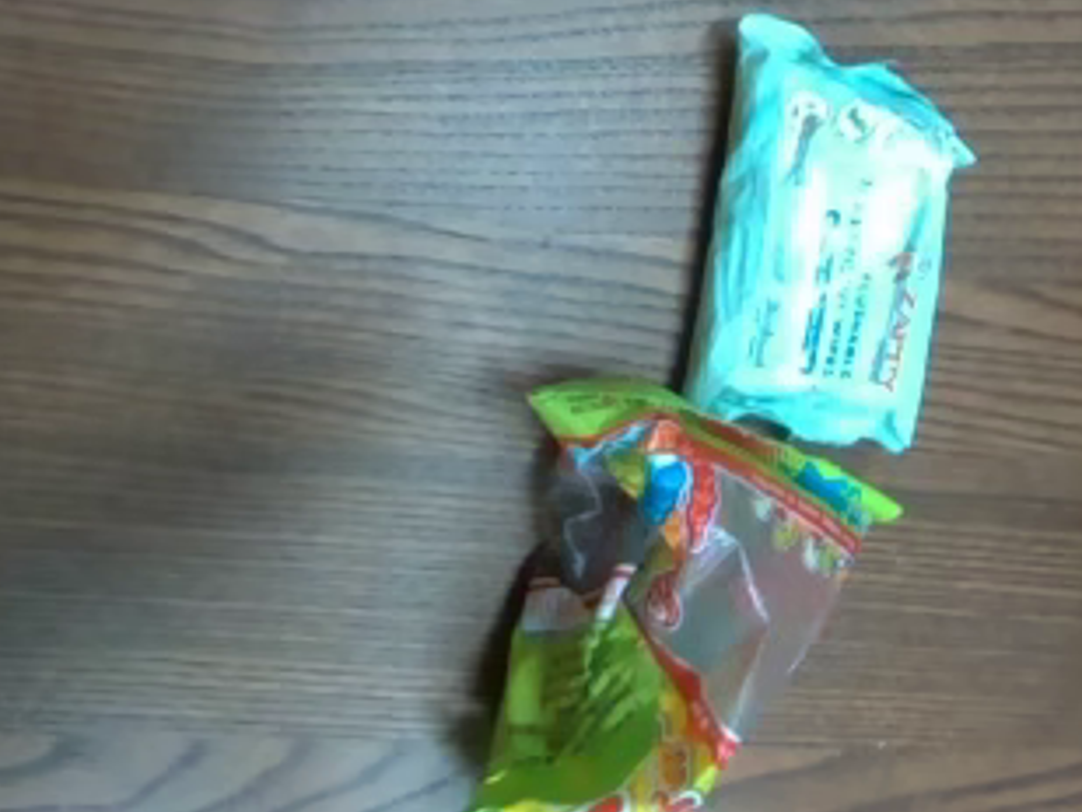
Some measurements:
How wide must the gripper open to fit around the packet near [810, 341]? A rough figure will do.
7 centimetres
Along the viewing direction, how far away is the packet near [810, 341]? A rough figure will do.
34 centimetres
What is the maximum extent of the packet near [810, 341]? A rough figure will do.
11 centimetres
